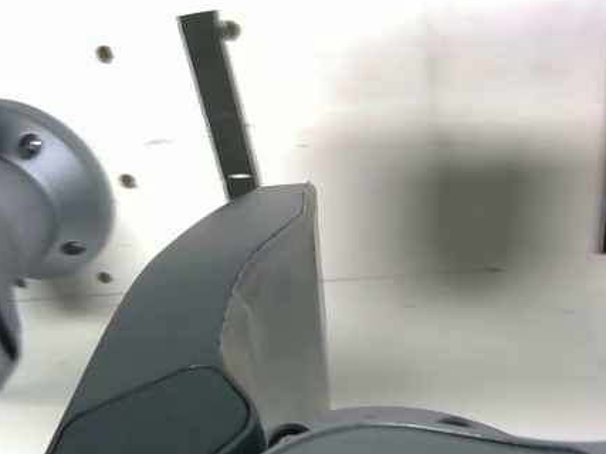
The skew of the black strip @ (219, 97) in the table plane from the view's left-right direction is 79°.
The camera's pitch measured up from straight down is 30°.
